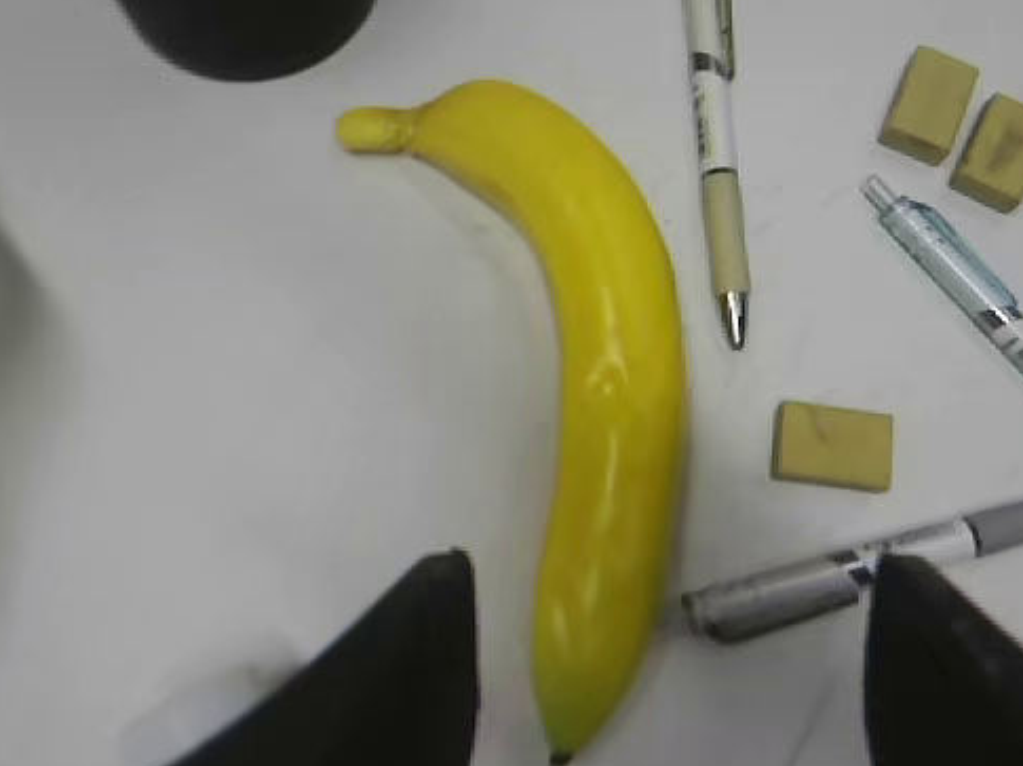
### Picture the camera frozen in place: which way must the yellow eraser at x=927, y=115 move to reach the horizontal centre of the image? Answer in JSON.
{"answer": "left"}

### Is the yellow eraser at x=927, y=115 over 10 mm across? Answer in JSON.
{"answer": true}

